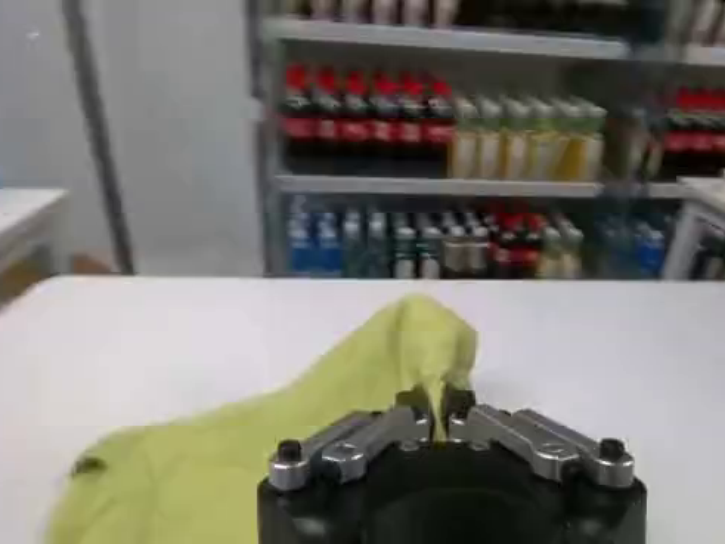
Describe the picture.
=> A gripper pinches a yellow-green cloth above a white table, with shelves of bottled drinks blurred in the background.
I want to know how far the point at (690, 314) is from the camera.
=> Approximately 21.9 inches
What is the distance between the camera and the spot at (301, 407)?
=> Approximately 14.7 inches
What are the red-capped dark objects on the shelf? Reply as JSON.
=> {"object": "bottles"}
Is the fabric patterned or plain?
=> The fabric looks plain, with no visible pattern.
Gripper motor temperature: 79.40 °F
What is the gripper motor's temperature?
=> The gripper motor's temperature is 79.40 °F.
